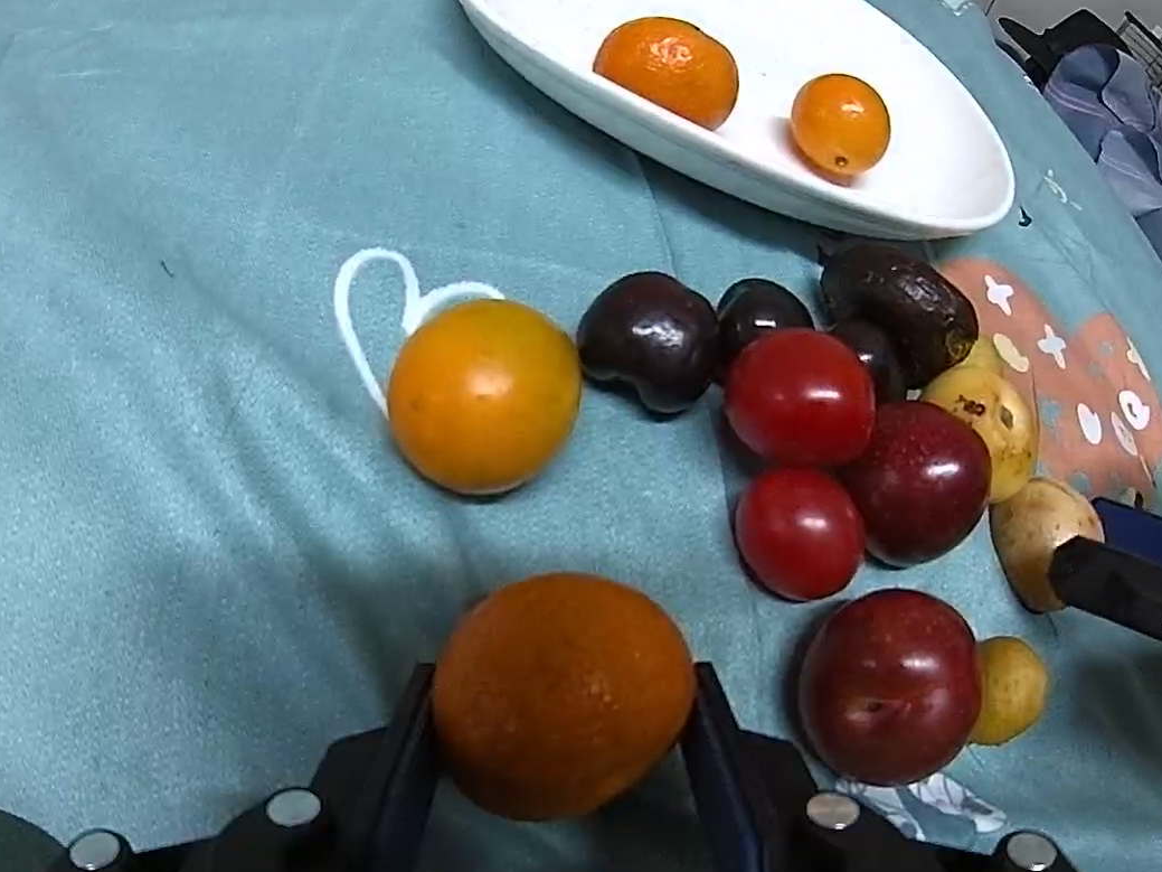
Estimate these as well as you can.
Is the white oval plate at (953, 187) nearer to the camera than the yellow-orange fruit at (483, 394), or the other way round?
the yellow-orange fruit
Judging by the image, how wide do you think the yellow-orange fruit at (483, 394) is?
3.6 cm
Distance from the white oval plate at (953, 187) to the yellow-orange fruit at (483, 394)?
23.9 cm
